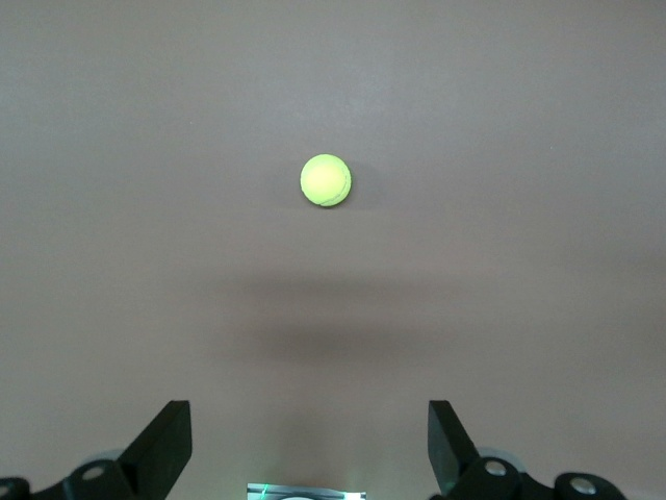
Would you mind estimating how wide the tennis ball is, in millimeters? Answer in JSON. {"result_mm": 64}
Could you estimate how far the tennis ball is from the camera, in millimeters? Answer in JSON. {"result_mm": 508}
